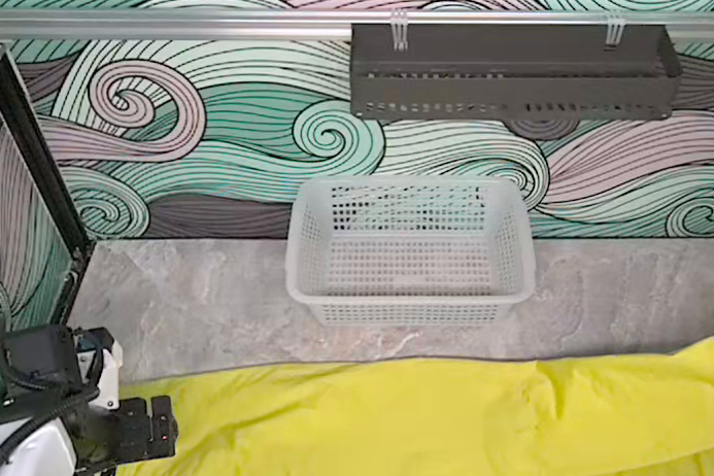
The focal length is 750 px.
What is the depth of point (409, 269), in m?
1.194
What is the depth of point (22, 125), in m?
1.069
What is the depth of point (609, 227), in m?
1.258
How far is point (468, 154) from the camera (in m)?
1.153
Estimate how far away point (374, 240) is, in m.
1.236
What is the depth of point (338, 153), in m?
1.155
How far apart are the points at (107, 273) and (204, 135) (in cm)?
27.6
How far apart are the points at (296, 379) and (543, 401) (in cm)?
33.8
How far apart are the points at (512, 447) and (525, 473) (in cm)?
3.9
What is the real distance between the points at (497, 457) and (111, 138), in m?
0.737
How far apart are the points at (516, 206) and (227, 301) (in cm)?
47.5
